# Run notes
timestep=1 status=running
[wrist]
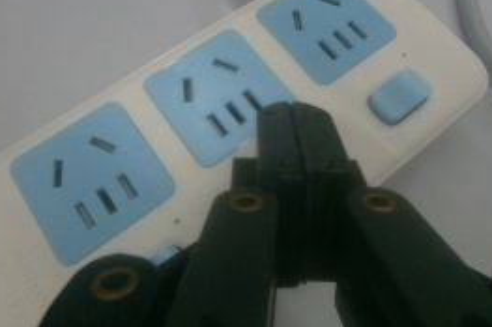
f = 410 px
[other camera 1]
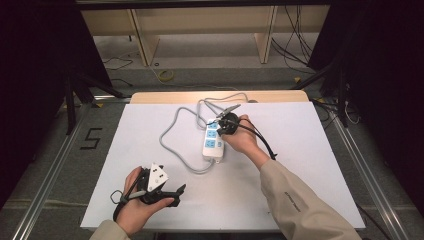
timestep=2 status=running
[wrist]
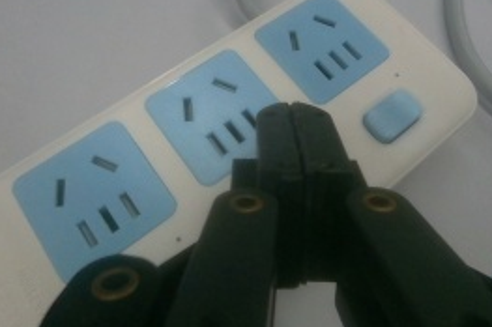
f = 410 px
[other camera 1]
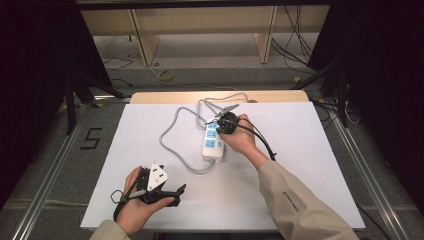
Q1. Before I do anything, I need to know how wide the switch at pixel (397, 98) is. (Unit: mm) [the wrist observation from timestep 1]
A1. 11

